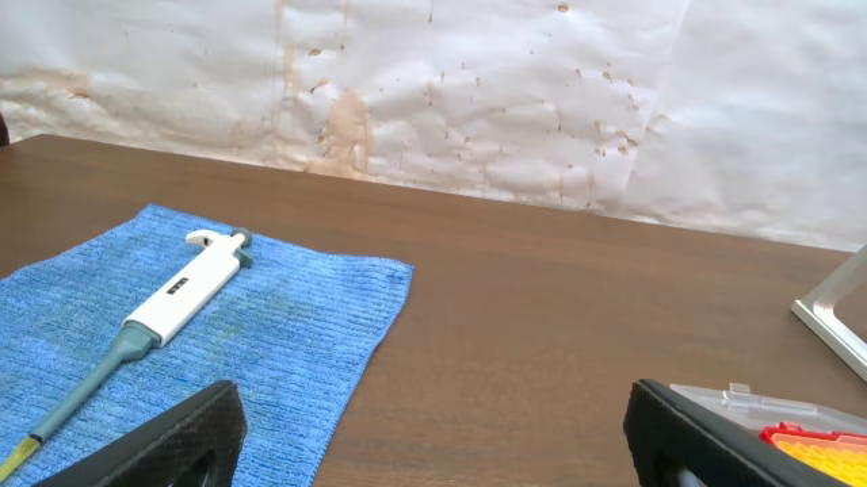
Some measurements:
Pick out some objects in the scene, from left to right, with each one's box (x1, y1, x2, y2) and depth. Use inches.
blue cloth towel: [0, 206, 412, 486]; 13.5 in
white and gray pipette: [0, 229, 252, 482]; 12.2 in
silver metal frame: [791, 246, 867, 381]; 17.5 in

